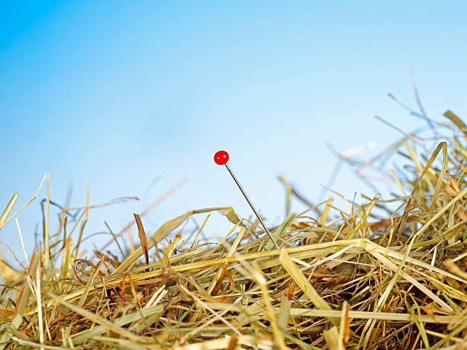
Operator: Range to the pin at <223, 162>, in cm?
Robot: 16
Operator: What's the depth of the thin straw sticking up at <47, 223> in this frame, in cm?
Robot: 18
